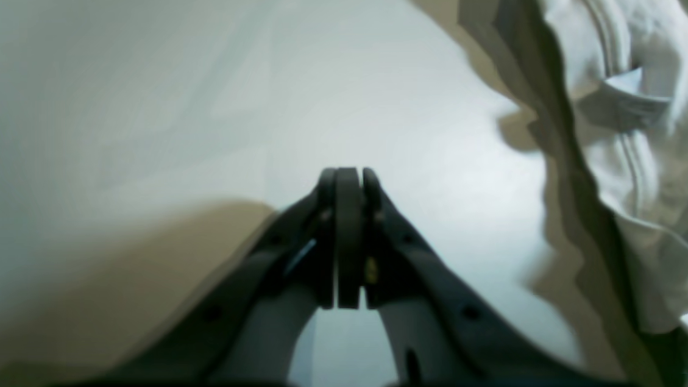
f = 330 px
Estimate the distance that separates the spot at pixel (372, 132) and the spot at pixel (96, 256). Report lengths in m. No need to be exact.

about 0.12 metres

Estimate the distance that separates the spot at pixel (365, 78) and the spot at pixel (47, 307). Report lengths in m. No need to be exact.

about 0.15 metres

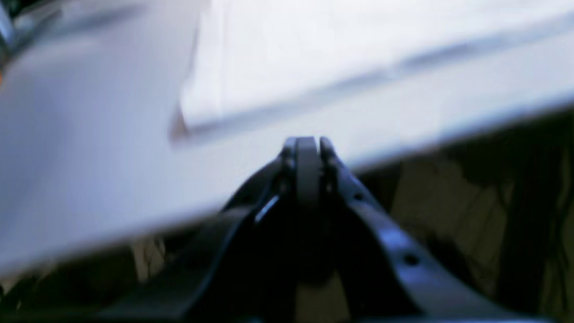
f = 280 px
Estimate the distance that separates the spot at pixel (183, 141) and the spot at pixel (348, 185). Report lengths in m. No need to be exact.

about 0.18 metres

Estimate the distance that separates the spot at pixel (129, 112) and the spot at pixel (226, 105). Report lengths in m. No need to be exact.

about 0.12 metres

